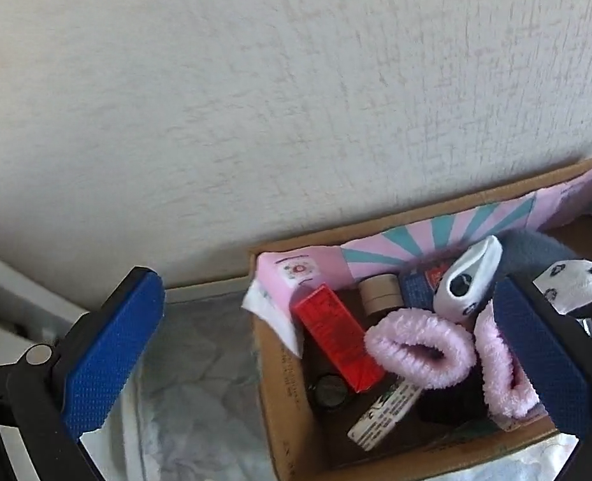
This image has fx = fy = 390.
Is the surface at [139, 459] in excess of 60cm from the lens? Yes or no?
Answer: No
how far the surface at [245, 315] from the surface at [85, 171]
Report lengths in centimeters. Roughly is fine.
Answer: 20cm
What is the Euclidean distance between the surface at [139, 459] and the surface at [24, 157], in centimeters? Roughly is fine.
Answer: 27cm
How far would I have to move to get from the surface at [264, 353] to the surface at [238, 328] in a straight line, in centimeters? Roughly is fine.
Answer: 10cm
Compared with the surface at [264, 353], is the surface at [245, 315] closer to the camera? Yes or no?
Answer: No
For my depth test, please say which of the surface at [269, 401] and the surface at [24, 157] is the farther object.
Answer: The surface at [269, 401]
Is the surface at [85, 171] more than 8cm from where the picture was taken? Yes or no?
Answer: Yes
